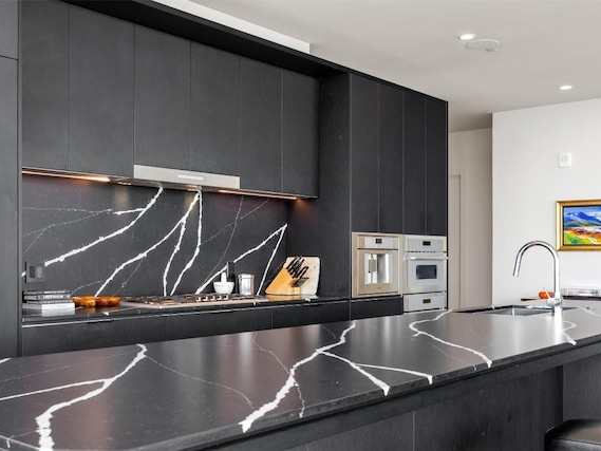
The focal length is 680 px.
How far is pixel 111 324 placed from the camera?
340 centimetres

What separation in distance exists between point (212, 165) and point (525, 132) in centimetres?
390

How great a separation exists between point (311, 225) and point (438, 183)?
149cm

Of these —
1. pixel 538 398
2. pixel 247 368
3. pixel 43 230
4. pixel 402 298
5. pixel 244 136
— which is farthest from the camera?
pixel 402 298

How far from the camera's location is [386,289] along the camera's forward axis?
5328mm

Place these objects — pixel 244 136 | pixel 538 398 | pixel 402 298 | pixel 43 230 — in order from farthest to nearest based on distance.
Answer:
pixel 402 298, pixel 244 136, pixel 43 230, pixel 538 398

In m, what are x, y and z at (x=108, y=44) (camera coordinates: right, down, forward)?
(-1.05, -0.99, 3.71)

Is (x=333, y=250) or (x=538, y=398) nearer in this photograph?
(x=538, y=398)

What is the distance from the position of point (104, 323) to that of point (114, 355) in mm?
1572

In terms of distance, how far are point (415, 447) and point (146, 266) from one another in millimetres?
2718

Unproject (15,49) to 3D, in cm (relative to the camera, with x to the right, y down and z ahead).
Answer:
(-127, -79, 303)

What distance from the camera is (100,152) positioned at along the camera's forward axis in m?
3.66

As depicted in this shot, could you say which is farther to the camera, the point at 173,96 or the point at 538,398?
the point at 173,96

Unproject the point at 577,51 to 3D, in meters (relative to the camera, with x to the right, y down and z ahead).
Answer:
(2.03, -1.28, 4.97)

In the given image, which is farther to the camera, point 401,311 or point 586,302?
point 401,311

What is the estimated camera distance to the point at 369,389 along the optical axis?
1430mm

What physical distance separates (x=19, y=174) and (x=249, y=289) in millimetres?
2065

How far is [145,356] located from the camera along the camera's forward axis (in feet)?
6.09

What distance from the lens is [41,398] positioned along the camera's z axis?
1329mm

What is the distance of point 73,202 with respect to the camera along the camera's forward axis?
12.9 ft

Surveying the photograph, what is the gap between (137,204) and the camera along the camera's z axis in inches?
168

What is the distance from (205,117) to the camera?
4.23 m

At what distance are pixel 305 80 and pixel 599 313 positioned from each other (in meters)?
2.66
